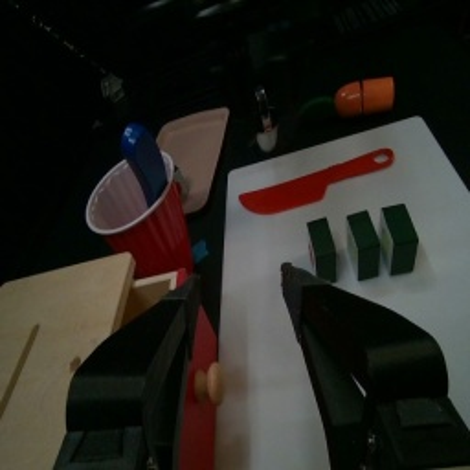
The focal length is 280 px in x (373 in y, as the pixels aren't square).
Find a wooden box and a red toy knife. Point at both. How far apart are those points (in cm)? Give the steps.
Wooden box: pixel (65, 340), depth ≈ 20.3 cm
Red toy knife: pixel (311, 186), depth ≈ 34.7 cm
Gap across the image ≈ 24.0 cm
Depth gap = 34.7 - 20.3 = 14.4 cm
Straight-line distance = √(gap across the image² + depth gap²) = √(24.0² + 14.4²) = 28.0 cm
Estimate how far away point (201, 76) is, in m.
0.642
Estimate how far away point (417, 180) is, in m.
0.302
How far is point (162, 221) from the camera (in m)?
0.268
